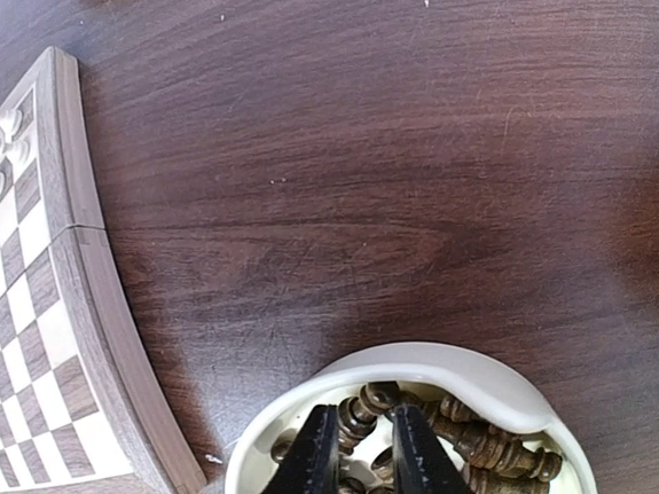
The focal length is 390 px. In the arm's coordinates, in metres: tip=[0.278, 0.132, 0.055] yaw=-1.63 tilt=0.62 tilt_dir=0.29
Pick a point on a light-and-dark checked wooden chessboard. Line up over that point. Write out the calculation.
Light-and-dark checked wooden chessboard: pixel (81, 422)
Going straight down, the gripper lands at: (376, 407)
Offset right in the picture ≈ -0.152 m
Offset up in the picture ≈ -0.038 m
Picture right, in the arm's axes = (cos(yaw), sin(yaw)) = (cos(-1.63), sin(-1.63)) = (-0.059, -0.998)
Picture up, in the arm's axes = (-sin(yaw), cos(yaw)) = (0.998, -0.059)
Move = offset right × picture right + offset up × picture up = -0.152 × (-0.059, -0.998) + (-0.038) × (0.998, -0.059) = (-0.029, 0.154) m
Target = tip + move = (0.278, 0.132) + (-0.029, 0.154) = (0.249, 0.286) m
Distance to move = √((-0.029)² + 0.154²) = 0.157 m
Lined up already (within 0.02 m)? 0.157 ≥ 0.02, so no
